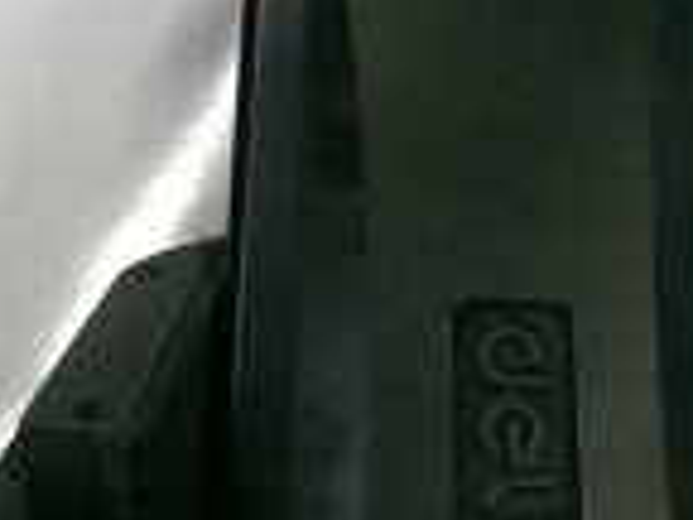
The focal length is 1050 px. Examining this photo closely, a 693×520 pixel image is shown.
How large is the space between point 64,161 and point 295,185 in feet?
0.18

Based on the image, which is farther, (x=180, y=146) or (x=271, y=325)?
(x=180, y=146)

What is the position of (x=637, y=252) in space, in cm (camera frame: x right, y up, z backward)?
(2.2, 0.1, -7.9)

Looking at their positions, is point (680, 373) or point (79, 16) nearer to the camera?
point (680, 373)

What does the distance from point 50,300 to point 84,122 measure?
0.89 inches

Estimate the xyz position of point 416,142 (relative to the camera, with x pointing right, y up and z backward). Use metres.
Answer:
(0.006, 0.009, -0.082)

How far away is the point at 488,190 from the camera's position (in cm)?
8.1

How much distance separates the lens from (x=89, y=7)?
0.436 ft

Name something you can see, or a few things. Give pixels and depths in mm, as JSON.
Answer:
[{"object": "black eraser", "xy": [498, 377], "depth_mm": 76}]

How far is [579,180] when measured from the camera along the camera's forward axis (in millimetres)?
81

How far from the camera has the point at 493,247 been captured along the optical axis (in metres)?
0.08

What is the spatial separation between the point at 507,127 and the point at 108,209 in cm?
5.8

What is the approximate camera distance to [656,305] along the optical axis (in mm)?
78

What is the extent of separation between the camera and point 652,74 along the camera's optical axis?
0.08 m

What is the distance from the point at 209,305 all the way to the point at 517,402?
0.082 ft

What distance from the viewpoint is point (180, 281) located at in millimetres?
86

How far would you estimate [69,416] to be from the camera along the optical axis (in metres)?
0.07

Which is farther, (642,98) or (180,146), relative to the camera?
(180,146)
